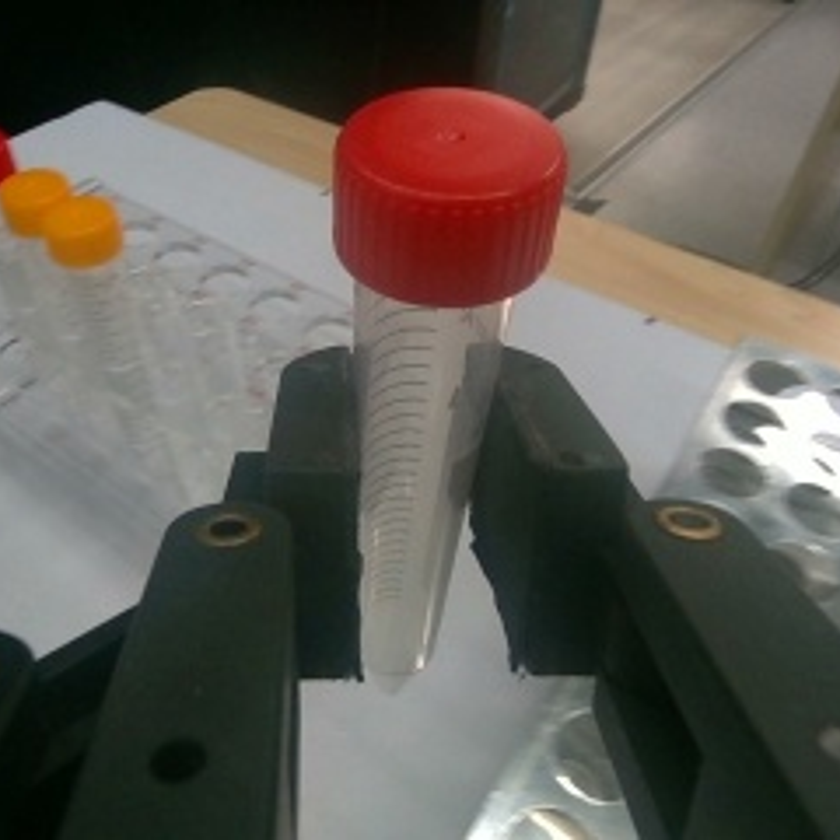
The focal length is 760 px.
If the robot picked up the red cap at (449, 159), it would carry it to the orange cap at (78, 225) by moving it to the left in the frame.
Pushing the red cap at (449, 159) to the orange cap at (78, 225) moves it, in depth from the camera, farther
